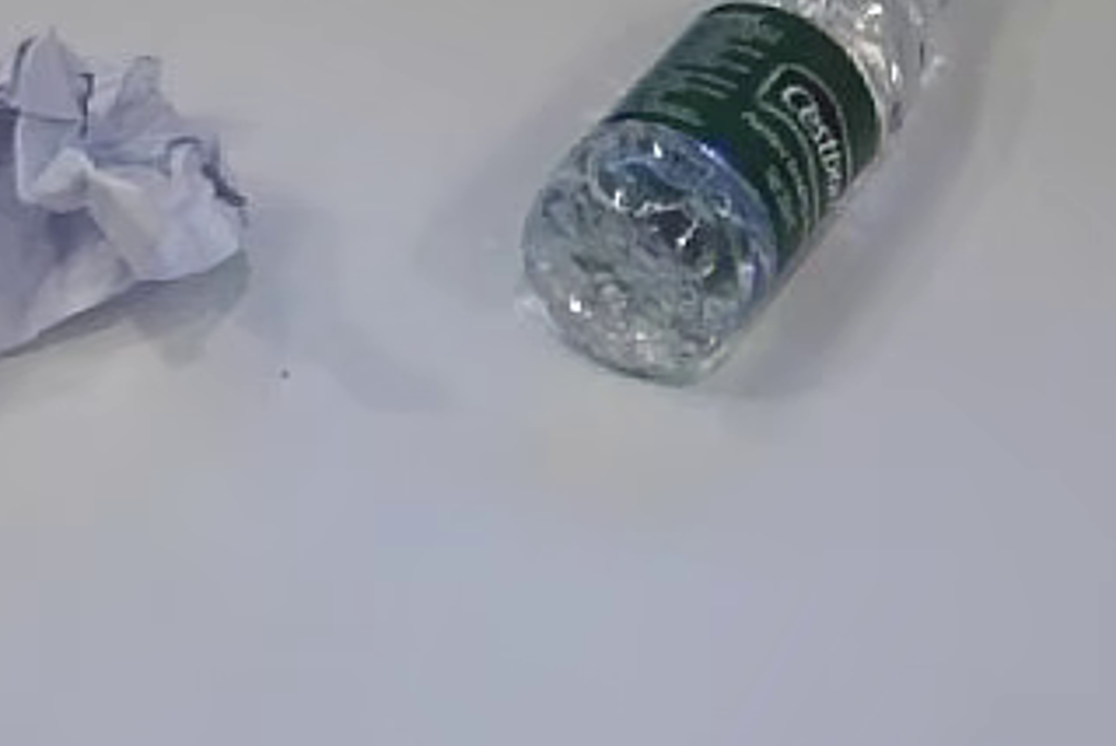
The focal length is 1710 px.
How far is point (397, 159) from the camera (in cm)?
49.0
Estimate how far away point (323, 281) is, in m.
0.461
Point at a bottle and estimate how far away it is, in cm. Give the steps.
Location: (701, 190)
Edges: (677, 46), (847, 186)
Span in the image = sqrt((847 - 677)^2 + (186 - 46)^2) = 220 px
Actual span ≈ 5.5 cm
Distance from the camera = focal length * actual span / span in the image = 1710 * 5.5 / 220 = 42.8 cm
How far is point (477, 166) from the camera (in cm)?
48.6
